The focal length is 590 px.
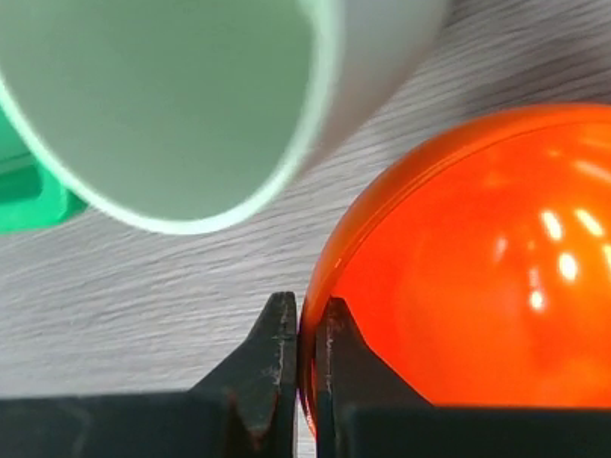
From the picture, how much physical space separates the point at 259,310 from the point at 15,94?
159 millimetres

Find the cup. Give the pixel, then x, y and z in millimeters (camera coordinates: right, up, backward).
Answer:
(170,26), at (-32, 48, -142)

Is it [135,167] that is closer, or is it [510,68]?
[135,167]

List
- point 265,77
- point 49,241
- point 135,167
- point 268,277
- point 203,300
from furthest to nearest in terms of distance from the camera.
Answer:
point 49,241 → point 203,300 → point 268,277 → point 265,77 → point 135,167

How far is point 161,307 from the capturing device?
289mm

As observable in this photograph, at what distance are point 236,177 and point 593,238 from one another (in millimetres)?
99

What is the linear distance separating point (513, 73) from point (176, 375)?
222 mm

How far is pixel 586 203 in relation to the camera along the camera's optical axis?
0.497 ft

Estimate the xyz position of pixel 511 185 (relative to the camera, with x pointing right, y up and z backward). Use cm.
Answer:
(5.4, 1.1, -15.3)

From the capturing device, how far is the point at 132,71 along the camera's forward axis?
5.24 inches

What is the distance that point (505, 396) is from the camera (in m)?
0.165

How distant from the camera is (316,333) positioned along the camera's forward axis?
115 millimetres

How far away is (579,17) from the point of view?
0.155 m

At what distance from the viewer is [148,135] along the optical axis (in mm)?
126

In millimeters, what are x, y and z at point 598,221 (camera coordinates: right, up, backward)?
(77, 2, -153)

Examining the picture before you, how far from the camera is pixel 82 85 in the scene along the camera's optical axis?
4.92 inches

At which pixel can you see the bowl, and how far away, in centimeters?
(548, 268), 16.2 centimeters

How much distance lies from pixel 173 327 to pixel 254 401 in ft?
0.723

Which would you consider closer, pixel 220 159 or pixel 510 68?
pixel 220 159
